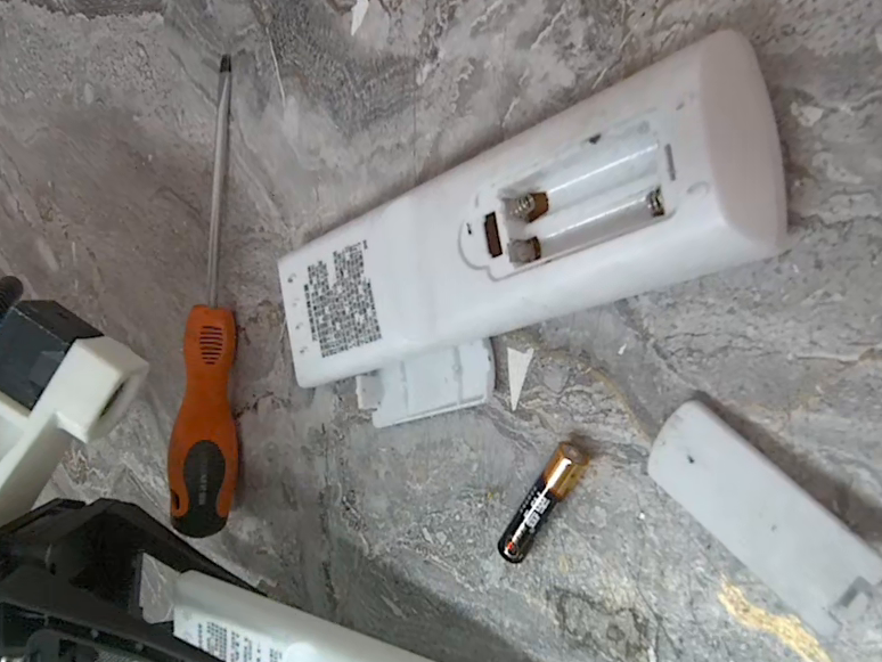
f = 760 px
**Question:** What should the robot do to move the white battery cover located at <764, 506> to where the orange-handled screwdriver located at <206, 430> is? Give the distances along the camera's left/right, up/down and forward/back. (in mm) Count right and up and forward as positive. Format: JSON
**Answer:** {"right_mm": -182, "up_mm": 12, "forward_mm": 154}

**Question:** Would you say the white battery cover located at <764, 506> is narrower than 53 mm? Format: JSON
**Answer:** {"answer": true}

